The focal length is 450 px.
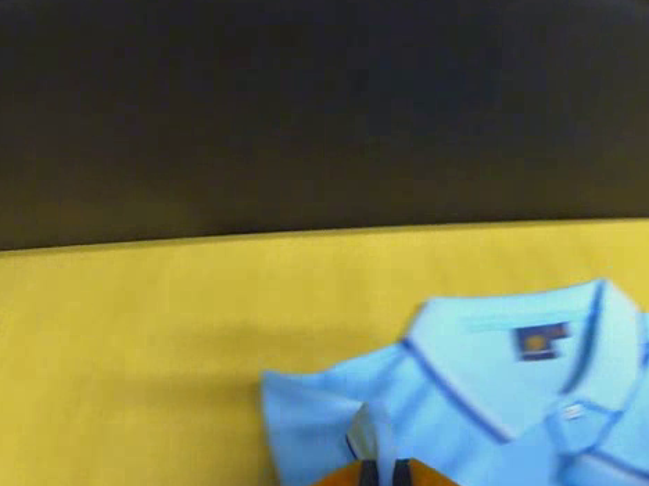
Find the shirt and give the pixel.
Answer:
(613, 452)

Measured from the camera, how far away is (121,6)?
0.193 m

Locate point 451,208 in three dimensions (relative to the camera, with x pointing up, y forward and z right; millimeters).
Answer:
(31, 332, 96)

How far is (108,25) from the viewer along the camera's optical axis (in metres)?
0.201

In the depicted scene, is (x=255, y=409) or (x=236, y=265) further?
(x=236, y=265)

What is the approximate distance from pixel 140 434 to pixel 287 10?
265 millimetres

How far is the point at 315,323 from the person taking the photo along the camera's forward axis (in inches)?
10.78

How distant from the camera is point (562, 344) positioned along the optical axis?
0.240 metres

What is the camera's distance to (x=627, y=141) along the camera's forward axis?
273 millimetres

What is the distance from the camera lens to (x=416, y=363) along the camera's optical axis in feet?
0.799

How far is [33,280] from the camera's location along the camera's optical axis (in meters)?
0.330

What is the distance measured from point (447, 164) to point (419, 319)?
0.122m

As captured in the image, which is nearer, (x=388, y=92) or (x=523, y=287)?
(x=388, y=92)

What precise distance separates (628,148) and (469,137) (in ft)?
0.440

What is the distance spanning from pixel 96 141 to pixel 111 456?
0.215 meters

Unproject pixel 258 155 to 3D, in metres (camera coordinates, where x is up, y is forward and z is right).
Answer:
(0.064, 0.287, -0.044)

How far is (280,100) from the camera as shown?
0.832ft

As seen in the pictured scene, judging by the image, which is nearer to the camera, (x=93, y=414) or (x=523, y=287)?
(x=93, y=414)
